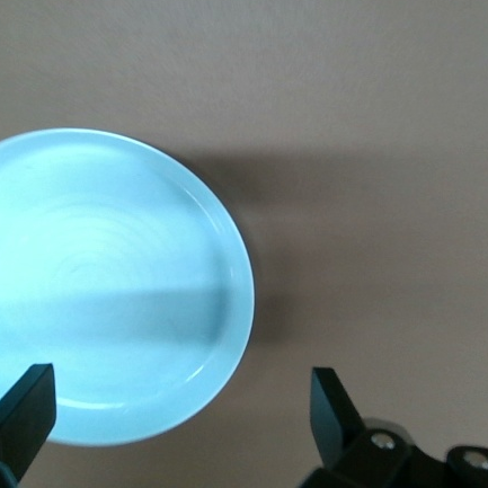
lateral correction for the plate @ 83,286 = left
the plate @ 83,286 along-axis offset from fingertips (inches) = 3
